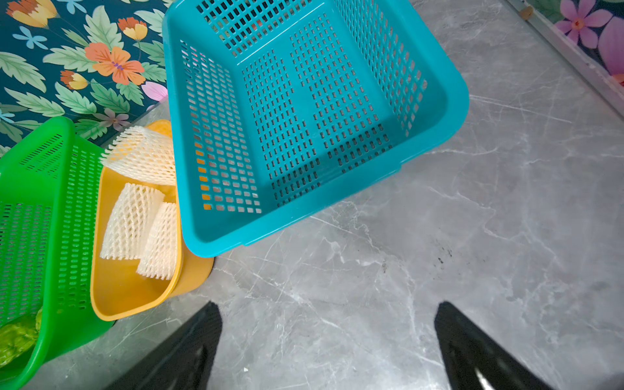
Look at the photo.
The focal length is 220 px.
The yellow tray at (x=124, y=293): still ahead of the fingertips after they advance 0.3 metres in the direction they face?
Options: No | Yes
No
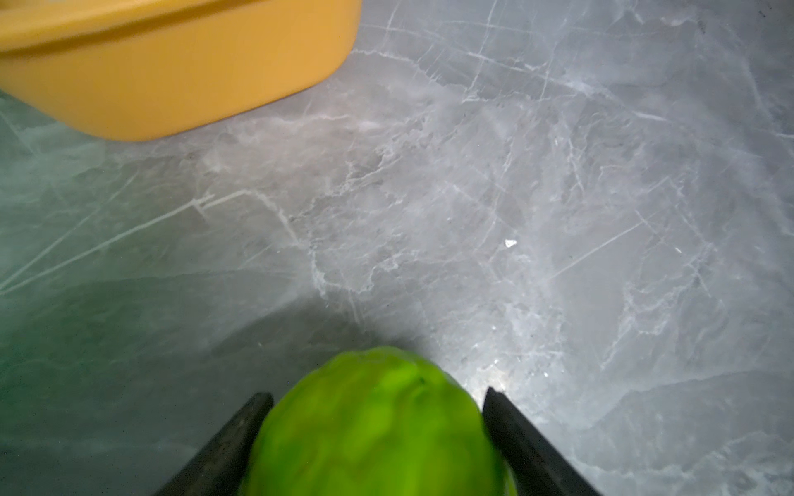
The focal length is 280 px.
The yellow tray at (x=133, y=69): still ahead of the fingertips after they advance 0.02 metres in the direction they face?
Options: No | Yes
Yes
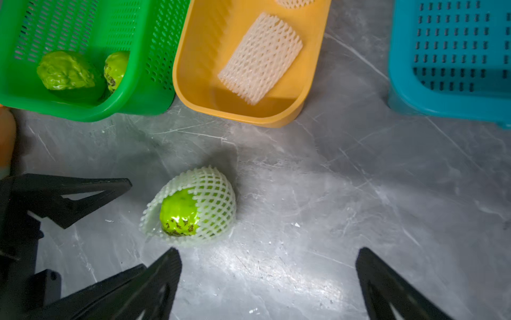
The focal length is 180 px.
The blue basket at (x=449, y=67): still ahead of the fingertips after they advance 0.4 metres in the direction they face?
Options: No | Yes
No
